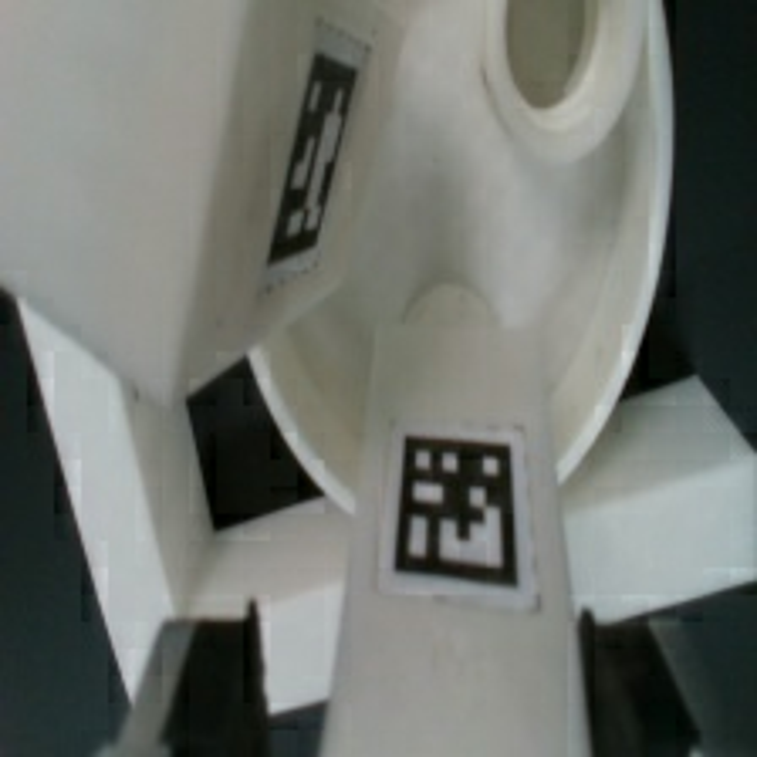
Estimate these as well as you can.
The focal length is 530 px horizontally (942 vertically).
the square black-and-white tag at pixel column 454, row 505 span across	2.5 cm
